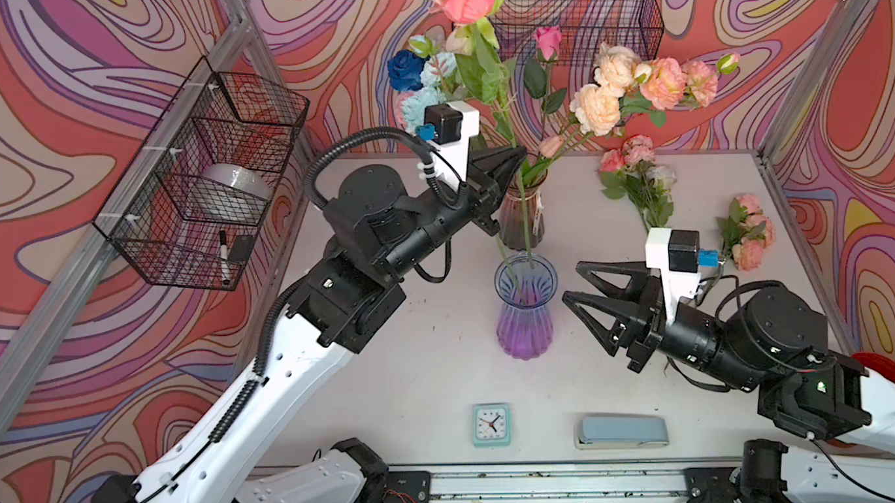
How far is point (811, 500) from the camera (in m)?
0.61
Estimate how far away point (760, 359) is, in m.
0.42
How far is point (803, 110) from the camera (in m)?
1.14
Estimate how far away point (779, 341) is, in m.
0.40
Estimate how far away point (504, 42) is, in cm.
103.9
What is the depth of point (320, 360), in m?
0.42
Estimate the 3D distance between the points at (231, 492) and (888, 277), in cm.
103.0
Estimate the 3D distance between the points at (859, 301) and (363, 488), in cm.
95.5
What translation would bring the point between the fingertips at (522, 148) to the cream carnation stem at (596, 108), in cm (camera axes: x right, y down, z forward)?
11.1, -7.7, 15.0
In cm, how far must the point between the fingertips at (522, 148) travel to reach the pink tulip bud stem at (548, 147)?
27.3
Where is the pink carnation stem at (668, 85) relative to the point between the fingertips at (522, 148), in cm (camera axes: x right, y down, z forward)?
21.7, -10.9, 14.0
